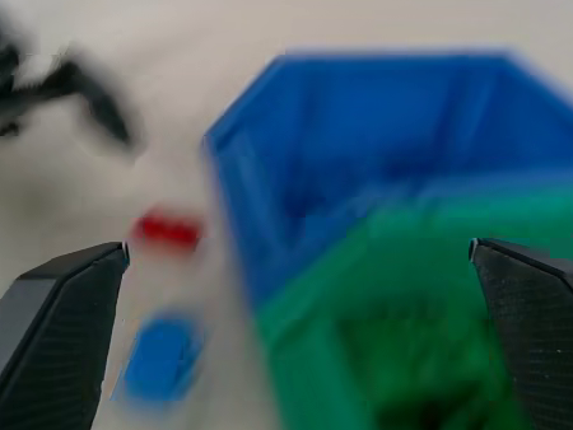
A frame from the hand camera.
Assess if the surface at column 433, row 216 is at a larger distance from the camera than the surface at column 164, row 209. No
Depth difference? the surface at column 481, row 89 vs. the surface at column 558, row 421. Round it. Answer in a sentence. Depth difference is 20 cm.
Which is more close to camera, the surface at column 369, row 152 or the surface at column 571, row 302? Answer in a sentence. That's the surface at column 571, row 302.
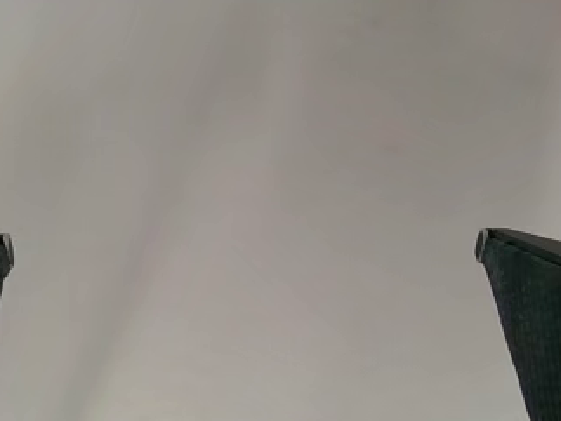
Assess if the surface at column 542, row 343 is at a larger distance from the camera than the surface at column 226, row 420. No
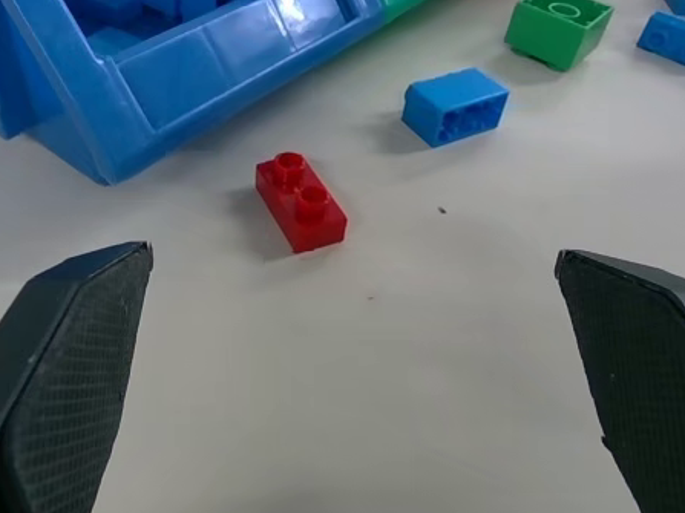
Assess if the surface at column 394, row 250 is at a larger distance from the camera than the surface at column 394, row 392. Yes
